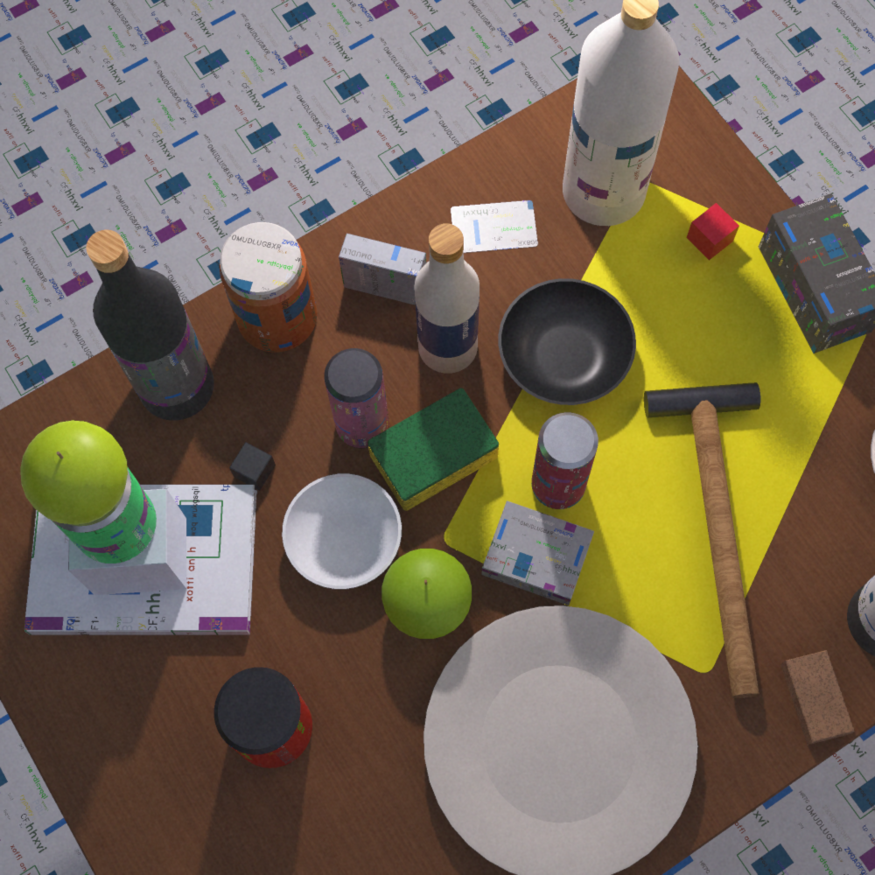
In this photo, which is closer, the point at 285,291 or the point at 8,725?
the point at 285,291

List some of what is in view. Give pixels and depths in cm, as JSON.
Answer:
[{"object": "can", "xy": [563, 460], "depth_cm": 123.1}, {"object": "box", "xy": [380, 268], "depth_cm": 137.0}]

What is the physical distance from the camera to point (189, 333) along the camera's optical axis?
127.6 cm

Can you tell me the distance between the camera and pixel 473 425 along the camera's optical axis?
4.407 feet

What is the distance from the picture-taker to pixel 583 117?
1.302 meters

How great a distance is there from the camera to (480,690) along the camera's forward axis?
50.78 inches

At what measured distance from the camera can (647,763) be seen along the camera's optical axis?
1267 millimetres

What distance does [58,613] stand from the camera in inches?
51.59

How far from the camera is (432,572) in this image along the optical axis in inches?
49.57

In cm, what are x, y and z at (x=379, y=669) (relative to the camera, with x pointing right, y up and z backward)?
(-5.4, -21.7, -130.6)

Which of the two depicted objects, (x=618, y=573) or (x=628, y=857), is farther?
(x=618, y=573)

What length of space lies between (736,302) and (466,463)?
33.5cm

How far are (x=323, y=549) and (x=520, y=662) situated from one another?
0.711ft

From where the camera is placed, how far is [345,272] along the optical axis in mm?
1403

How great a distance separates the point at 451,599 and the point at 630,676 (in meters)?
0.184

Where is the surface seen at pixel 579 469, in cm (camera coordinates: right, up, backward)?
(12.6, -2.8, -124.0)

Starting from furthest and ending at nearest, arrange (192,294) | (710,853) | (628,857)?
(192,294) > (710,853) > (628,857)

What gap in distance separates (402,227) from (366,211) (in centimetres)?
4.3
